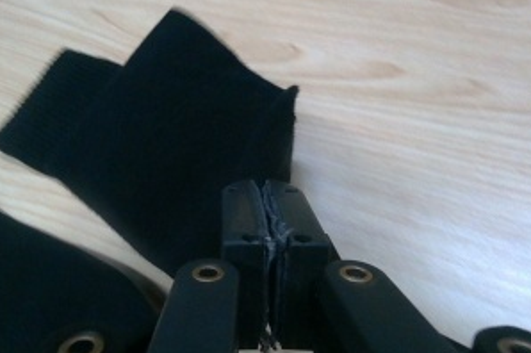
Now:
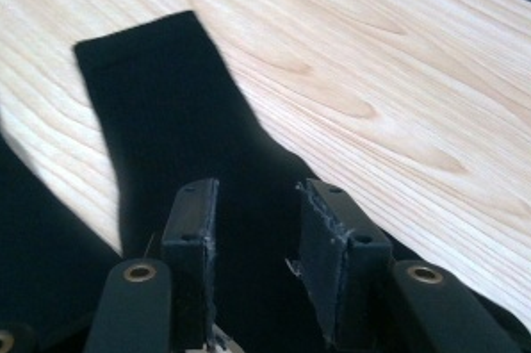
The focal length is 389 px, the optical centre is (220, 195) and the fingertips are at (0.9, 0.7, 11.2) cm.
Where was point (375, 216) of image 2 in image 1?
[320, 145]
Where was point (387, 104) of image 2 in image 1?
[308, 38]
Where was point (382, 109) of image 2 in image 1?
[304, 44]
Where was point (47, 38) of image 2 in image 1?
out of view
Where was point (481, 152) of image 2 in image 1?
[413, 47]
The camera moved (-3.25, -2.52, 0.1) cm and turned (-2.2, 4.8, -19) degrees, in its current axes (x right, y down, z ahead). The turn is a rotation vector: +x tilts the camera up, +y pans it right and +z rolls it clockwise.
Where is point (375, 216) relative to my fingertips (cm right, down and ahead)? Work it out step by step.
Same point in image 1: (320, 145)
Lens distortion: small
Without the rotation = (320, 145) rotated by (2.2, -4.8, 19) degrees = (300, 161)
Parallax in x = 300 − 375 = -75 px
Pixels from centre = 300 − 220 = 80 px
Depth = (focal length × move right − pixels from centre × move ahead) ÷ parallax = (389 × (-3.25) − 80 × 0.1) ÷ (-75) = (-1264.25 − 8) ÷ (-75) = -1272.25 ÷ (-75) = 17.0 cm
Right of the camera = (x − centre x) × depth ÷ focal length = (375 − 220) × 17.0 ÷ 389 = 6.8 cm
Down from the camera = (y − centre y) × depth ÷ focal length = (216 − 195) × 17.0 ÷ 389 = 0.9 cm
From the fingertips = (right, down, depth) − fingertips = (6.8, 0.9, 17.0) − (0.9, 0.7, 11.2) = (5.9, 0.2, 5.8) cm
Between the fingers? no
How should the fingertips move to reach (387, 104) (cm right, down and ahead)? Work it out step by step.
Same point in image 1: (308, 38)
Lens distortion: small
Without the rotation = (308, 38) rotated by (2.2, -4.8, 19) degrees = (324, 56)
Parallax in x = 324 − 387 = -63 px
Pixels from centre = 324 − 220 = 104 px
Depth = (focal length × move right − pixels from centre × move ahead) ÷ parallax = (389 × (-3.25) − 104 × 0.1) ÷ (-63) = (-1264.25 − 10.4) ÷ (-63) = -1274.65 ÷ (-63) = 20.2 cm
Right of the camera = (x − centre x) × depth ÷ focal length = (387 − 220) × 20.2 ÷ 389 = 8.7 cm
Down from the camera = (y − centre y) × depth ÷ focal length = (104 − 195) × 20.2 ÷ 389 = -4.7 cm
From the fingertips = (right, down, depth) − fingertips = (8.7, -4.7, 20.2) − (0.9, 0.7, 11.2) = (7.8, -5.4, 9.0) cm
Between the fingers? no
